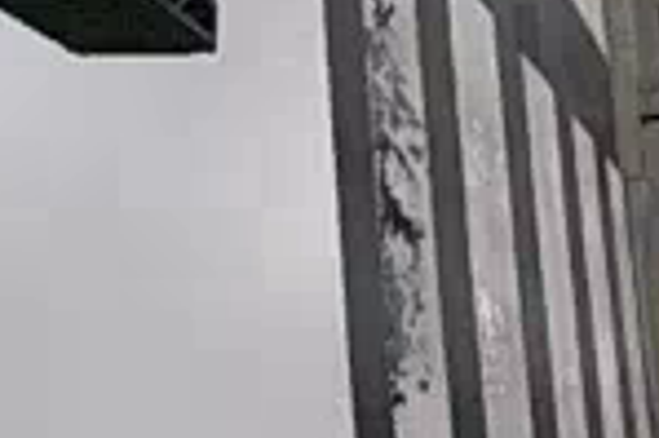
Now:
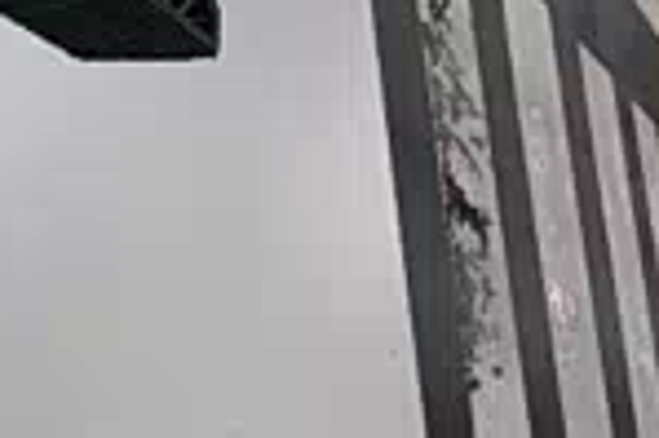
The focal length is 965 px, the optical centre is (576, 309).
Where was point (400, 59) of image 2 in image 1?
[344, 69]
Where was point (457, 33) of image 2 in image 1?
[401, 40]
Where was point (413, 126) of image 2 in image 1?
[354, 137]
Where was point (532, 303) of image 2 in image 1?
[461, 316]
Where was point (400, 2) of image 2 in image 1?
[346, 9]
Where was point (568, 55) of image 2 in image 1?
[510, 66]
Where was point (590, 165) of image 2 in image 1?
[526, 179]
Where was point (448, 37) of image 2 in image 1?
[391, 44]
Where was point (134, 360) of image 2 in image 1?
out of view
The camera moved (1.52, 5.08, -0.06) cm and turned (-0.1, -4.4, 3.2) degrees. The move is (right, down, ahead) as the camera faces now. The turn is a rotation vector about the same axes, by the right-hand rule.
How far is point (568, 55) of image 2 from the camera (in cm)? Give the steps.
Match in image 1: (510, 66)
Lens distortion: small
Corrected for the turn = (510, 66) rotated by (0.1, 4.4, -3.2) degrees = (571, 67)
Shift in y = 67 − 55 = 12 px
Pixels from centre = 67 − 309 = -242 px
Depth = (focal length × move down − pixels from centre × move ahead) ÷ shift = (965 × 5.08 − (-242) × (-0.06)) ÷ 12 = (4902.2 − 14.52) ÷ 12 = 4887.68 ÷ 12 = 407.3 cm
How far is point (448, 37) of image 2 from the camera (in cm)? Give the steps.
Match in image 1: (391, 44)
Lens distortion: small
Corrected for the turn = (391, 44) rotated by (0.1, 4.4, -3.2) degrees = (452, 54)
Shift in y = 54 − 37 = 17 px
Pixels from centre = 54 − 309 = -255 px
Depth = (focal length × move down − pixels from centre × move ahead) ÷ shift = (965 × 5.08 − (-255) × (-0.06)) ÷ 17 = (4902.2 − 15.3) ÷ 17 = 4886.9 ÷ 17 = 287.5 cm
